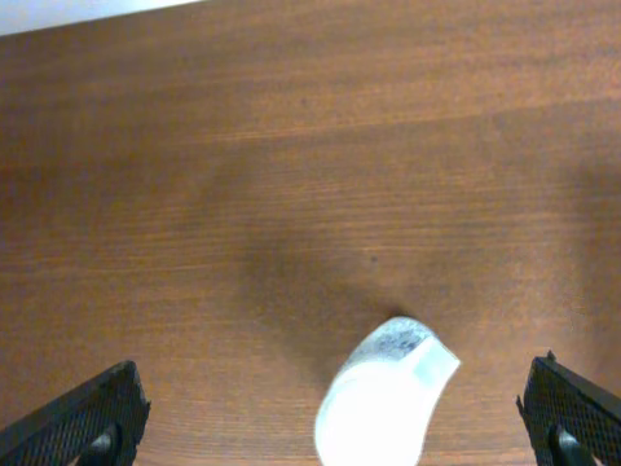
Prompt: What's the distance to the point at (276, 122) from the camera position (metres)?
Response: 0.360

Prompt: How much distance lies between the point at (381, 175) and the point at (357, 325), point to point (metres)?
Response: 0.117

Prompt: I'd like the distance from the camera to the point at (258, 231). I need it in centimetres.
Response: 34.3

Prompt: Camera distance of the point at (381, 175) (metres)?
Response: 0.329

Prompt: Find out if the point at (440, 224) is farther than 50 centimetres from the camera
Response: No.

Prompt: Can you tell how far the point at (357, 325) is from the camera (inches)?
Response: 12.2

